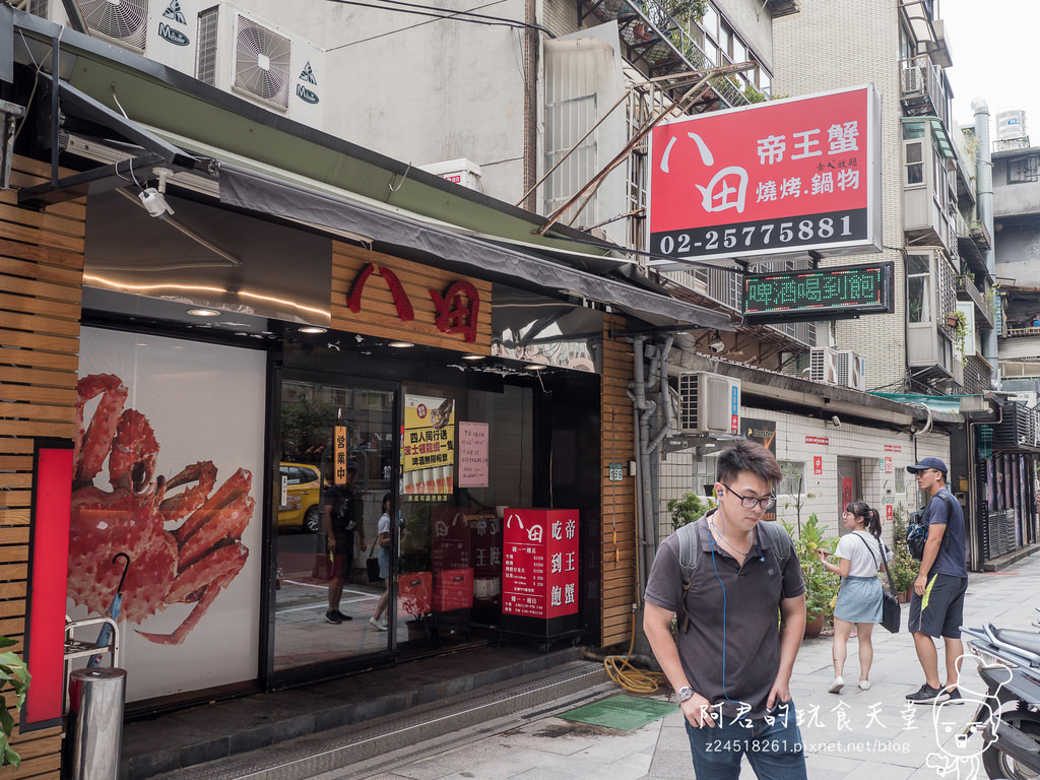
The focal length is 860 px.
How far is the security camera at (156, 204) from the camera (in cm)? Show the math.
Edge pixels: (145, 189), (164, 217)
True size ≈ 16.4 cm
Apparent size = √((164 - 145)² + (217 - 189)²) = 34 px
Depth = focal length · true size / apparent size = 860 · 16.4 / 34 = 414.8 cm
